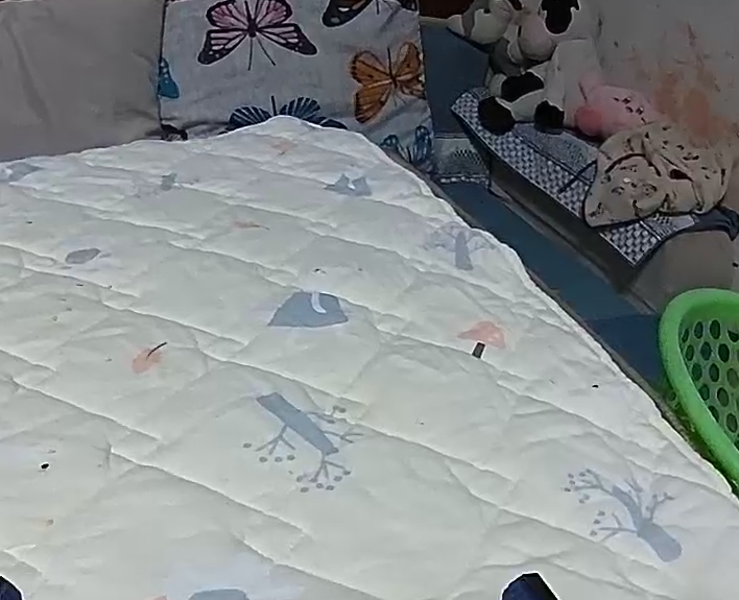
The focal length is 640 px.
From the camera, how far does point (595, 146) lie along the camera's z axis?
1.214 meters

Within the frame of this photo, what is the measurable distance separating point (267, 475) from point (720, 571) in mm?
205

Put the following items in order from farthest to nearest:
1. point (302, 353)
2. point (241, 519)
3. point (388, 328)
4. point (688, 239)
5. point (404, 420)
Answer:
point (688, 239) → point (388, 328) → point (302, 353) → point (404, 420) → point (241, 519)

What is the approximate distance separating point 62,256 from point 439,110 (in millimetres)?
1200

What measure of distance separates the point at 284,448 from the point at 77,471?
88mm

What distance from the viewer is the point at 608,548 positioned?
24.1 centimetres

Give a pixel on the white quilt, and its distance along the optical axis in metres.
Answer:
[103,377], 0.287 metres

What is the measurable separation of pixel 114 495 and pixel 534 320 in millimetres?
262

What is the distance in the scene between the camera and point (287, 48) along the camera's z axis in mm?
1155

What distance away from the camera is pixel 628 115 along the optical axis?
118.1 cm

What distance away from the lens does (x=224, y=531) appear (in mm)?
223

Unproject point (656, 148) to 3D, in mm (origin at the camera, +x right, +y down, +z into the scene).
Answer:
(537, -294, 1095)

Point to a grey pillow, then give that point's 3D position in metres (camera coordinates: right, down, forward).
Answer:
[13, 77], at (-0.599, -0.420, 0.963)

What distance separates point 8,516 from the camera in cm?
20.9

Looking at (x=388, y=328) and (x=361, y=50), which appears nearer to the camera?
(x=388, y=328)

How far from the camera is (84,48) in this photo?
1010 mm

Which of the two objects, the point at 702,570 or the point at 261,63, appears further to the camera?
the point at 261,63

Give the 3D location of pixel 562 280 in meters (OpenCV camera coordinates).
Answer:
(0.347, -0.043, 1.125)

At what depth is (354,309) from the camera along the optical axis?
1.194ft
